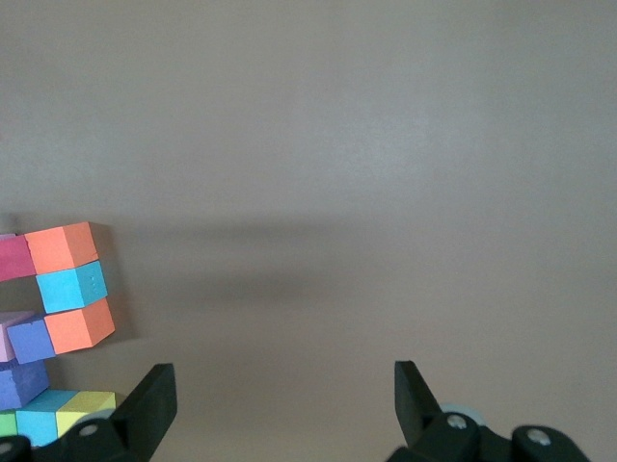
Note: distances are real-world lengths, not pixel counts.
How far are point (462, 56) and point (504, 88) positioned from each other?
0.248 feet

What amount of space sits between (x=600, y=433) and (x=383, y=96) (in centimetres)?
63.0

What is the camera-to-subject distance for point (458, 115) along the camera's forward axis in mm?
534

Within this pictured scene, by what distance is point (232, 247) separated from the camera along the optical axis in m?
0.58

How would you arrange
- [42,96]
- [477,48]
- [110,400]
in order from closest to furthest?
[477,48]
[42,96]
[110,400]

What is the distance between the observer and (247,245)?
1.886 ft

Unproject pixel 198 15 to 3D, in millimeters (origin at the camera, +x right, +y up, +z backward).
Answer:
(-162, 312, -531)

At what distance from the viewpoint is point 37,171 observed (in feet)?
1.88

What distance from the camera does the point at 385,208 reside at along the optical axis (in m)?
0.56

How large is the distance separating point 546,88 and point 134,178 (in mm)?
617

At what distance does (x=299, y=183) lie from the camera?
55.8cm

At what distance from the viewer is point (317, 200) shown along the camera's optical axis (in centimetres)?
56.0

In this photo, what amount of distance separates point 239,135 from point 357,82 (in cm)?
18.7

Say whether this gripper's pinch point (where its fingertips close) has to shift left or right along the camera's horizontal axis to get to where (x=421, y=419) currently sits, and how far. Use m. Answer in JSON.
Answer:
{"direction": "right", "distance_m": 0.045}

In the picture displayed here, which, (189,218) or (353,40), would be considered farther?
(189,218)

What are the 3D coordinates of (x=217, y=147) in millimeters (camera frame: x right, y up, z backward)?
(-139, 127, -557)

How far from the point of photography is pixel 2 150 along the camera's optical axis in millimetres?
571

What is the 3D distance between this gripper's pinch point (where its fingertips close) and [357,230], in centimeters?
41.3

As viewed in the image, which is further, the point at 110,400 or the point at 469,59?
the point at 110,400

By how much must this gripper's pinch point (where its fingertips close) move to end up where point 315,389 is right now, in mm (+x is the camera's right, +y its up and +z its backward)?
(19, -195, -438)

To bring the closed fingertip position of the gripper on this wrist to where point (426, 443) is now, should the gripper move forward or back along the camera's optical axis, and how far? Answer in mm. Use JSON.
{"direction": "back", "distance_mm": 66}

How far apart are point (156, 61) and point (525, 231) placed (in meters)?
0.60

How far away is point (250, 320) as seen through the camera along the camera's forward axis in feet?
1.94

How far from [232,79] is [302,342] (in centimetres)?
41.4

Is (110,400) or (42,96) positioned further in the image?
(110,400)

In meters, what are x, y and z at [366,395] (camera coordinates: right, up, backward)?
(0.090, -0.263, -0.600)

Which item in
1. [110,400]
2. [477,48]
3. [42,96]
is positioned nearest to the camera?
[477,48]
